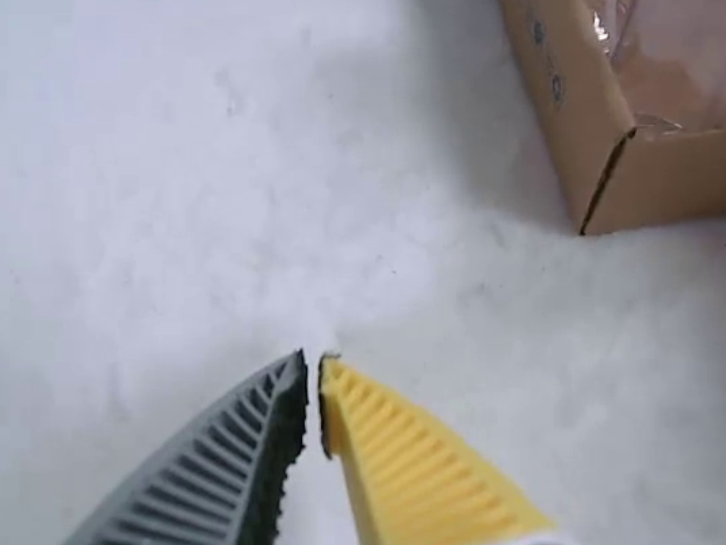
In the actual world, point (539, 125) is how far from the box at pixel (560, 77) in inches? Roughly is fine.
1

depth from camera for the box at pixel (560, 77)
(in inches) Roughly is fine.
7

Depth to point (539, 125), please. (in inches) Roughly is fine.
8

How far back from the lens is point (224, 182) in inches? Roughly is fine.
8

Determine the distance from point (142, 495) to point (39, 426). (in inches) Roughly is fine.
4

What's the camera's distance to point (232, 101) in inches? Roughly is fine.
9

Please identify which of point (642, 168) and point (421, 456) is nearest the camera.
point (421, 456)

